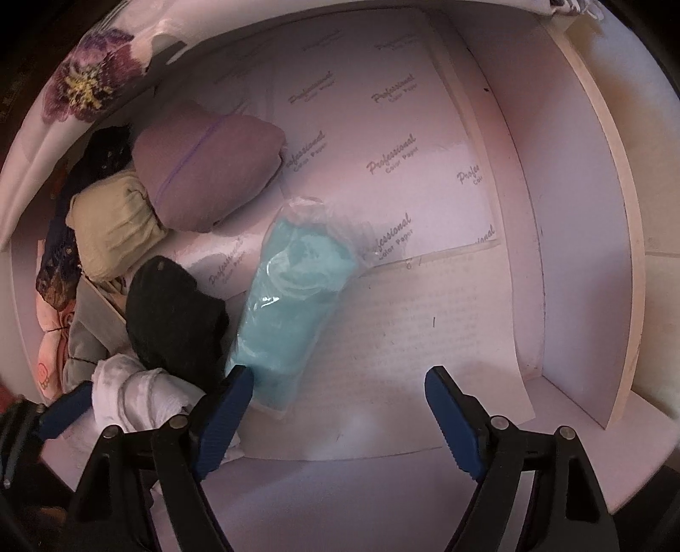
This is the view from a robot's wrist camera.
Operator: Tell me how far into the scene pixel [454, 410] sits, measured from the camera.
1) 0.14 meters
2) 0.01 meters
3) 0.07 meters
4) 0.03 meters
Robot: 3
Operator: Is pixel [381, 355] at a shallower depth than pixel [480, 438]?
1) No
2) Yes
Robot: 1
Operator: closer to camera: pixel [497, 480] or pixel [346, 208]?
1) pixel [346, 208]
2) pixel [497, 480]
Robot: 2
Operator: Guess how far pixel [439, 335] is from the lens.
1) 1.60 meters
2) 0.74 meters
3) 0.35 meters
4) 0.16 meters
Robot: 4
Operator: Range to pixel [388, 374]?
1) 0.09 meters
2) 0.03 meters
3) 0.17 meters
4) 0.05 meters
Robot: 3
